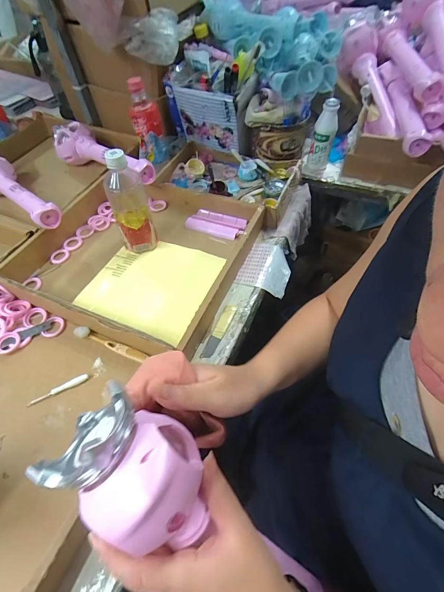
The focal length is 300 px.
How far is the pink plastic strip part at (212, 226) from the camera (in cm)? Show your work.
Edge pixels: (187, 218), (244, 232)
True size across the line of sight ≈ 12.3 cm
Apparent size = √((244 - 187)² + (232 - 218)²) = 59 px
Distance = focal length · true size / apparent size = 300 · 12.3 / 59 = 62.5 cm
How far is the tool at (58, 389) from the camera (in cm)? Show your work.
Edge pixels: (27, 406), (89, 375)
True size across the line of sight ≈ 9.9 cm
Apparent size = √((89 - 27)² + (406 - 375)²) = 69 px
Distance = focal length · true size / apparent size = 300 · 9.9 / 69 = 43.0 cm
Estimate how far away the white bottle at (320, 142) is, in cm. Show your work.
Edge pixels: (334, 97), (310, 176)
True size across the line of sight ≈ 19.1 cm
Apparent size = √((334 - 310)² + (176 - 97)²) = 83 px
Distance = focal length · true size / apparent size = 300 · 19.1 / 83 = 69.0 cm
